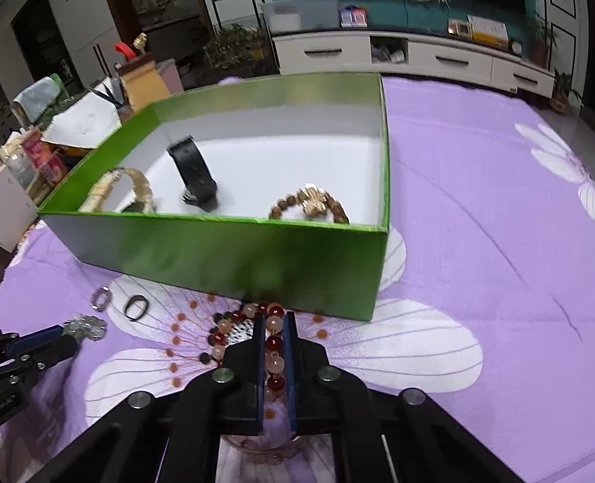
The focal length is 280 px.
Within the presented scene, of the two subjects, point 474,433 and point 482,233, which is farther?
point 482,233

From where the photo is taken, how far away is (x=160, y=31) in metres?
2.16

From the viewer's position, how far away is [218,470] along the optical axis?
0.331ft

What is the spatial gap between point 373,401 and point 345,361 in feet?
0.23

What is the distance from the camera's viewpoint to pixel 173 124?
308 millimetres

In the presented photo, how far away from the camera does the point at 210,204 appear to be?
0.23m

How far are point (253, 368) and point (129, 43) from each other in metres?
2.91

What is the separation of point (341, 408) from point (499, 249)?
177mm

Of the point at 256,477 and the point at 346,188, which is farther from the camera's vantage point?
the point at 346,188

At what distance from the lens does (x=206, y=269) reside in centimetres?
14.6

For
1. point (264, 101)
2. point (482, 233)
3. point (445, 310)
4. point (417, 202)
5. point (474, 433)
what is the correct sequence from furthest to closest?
point (264, 101) > point (417, 202) > point (482, 233) > point (445, 310) > point (474, 433)

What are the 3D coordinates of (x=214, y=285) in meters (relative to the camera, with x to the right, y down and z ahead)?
(-0.050, 0.027, 0.161)

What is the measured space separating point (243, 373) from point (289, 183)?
184 millimetres

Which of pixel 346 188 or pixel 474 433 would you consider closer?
pixel 474 433

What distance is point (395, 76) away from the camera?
1477mm

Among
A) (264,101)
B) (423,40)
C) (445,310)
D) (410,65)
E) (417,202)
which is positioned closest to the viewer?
(445,310)

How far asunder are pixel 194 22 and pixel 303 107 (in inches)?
157.62

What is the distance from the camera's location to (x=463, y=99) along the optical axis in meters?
0.34

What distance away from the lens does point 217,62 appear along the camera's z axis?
1.63 m

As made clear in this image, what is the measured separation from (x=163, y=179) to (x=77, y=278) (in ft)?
0.48

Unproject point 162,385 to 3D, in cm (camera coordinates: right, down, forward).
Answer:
(-8.0, 8.7, 13.5)

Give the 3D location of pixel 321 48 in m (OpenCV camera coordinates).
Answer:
(0.176, -1.210, 1.420)

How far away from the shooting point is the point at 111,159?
245 mm
